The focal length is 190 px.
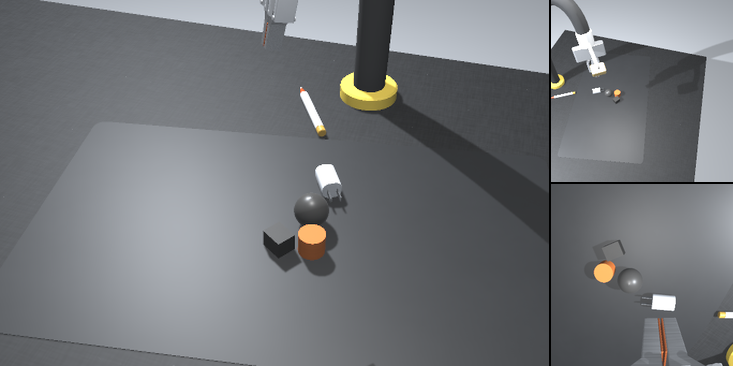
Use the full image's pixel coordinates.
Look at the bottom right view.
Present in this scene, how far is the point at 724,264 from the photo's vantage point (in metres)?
0.330

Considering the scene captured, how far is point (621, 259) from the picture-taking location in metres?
0.334

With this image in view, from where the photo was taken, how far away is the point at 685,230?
0.316 meters

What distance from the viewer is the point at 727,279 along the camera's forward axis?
1.107 feet

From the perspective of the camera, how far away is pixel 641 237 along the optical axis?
32.2 centimetres

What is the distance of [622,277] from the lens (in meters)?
0.304

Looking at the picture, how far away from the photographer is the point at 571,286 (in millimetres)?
352

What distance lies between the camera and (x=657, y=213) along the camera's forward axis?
0.310 meters

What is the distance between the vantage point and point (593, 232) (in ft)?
1.056
